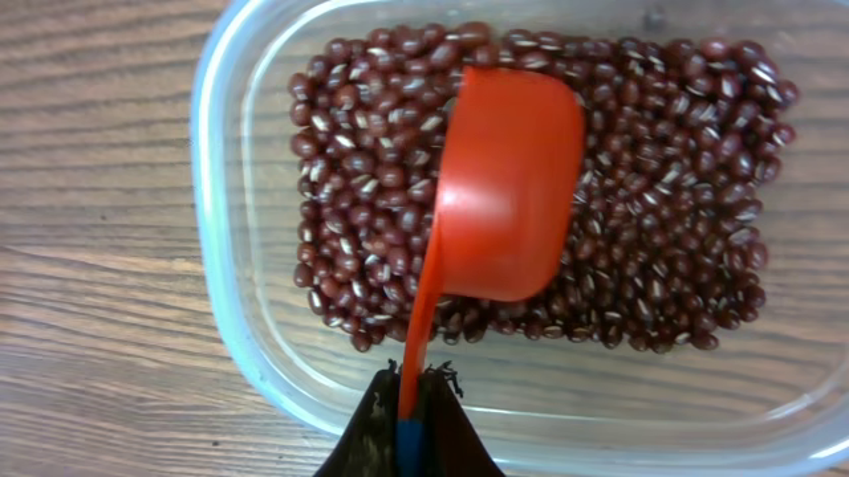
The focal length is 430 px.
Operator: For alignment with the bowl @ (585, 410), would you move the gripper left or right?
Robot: right
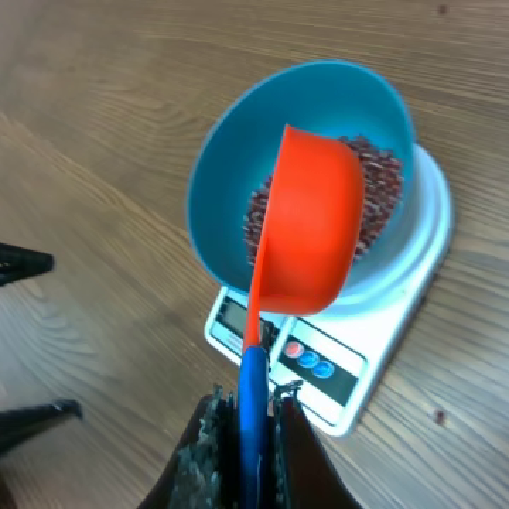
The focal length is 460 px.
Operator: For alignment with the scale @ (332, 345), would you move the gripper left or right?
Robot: right
